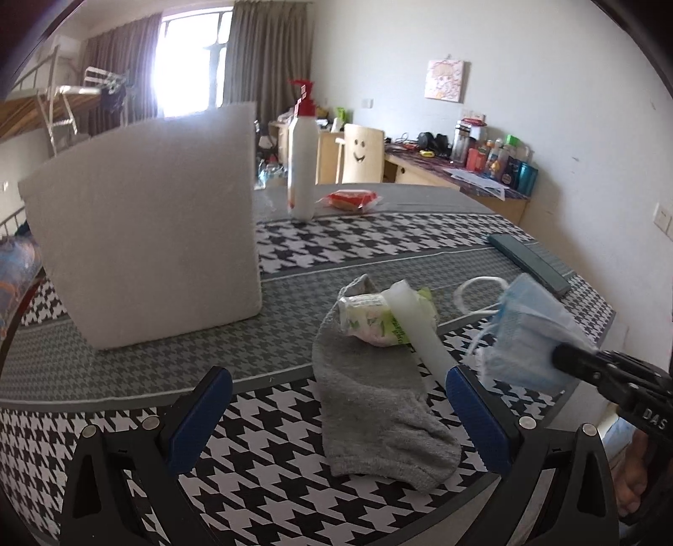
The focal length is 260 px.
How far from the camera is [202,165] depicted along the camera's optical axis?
11.5 cm

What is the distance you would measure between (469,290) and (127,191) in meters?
0.317

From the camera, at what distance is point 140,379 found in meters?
0.142

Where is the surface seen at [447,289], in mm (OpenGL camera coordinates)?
(118, 3, -262)

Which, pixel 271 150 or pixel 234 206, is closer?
pixel 234 206

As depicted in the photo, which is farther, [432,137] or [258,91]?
[258,91]

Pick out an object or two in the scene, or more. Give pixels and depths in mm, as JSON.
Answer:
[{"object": "white tube", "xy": [417, 328], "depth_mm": 176}, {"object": "pump bottle", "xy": [303, 155], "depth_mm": 296}, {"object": "worktop", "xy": [379, 235], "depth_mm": 341}, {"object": "small tissue pack", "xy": [369, 318], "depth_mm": 175}, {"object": "dark flat case", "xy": [531, 262], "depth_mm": 319}, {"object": "grey sock", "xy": [374, 387], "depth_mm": 160}]

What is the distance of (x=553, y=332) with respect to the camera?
0.127 m

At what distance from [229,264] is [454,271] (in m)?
0.250

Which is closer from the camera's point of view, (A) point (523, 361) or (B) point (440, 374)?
(A) point (523, 361)

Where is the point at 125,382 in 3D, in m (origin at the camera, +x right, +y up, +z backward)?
(-0.161, -0.068, -0.137)

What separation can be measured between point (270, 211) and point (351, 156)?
101.0 centimetres

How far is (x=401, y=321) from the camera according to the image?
0.177 m

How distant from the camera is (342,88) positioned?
2085 millimetres

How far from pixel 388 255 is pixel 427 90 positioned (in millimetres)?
1639

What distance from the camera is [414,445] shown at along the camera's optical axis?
0.403 feet

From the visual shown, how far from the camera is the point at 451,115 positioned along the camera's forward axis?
1.149 m

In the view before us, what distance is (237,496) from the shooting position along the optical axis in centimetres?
10.1
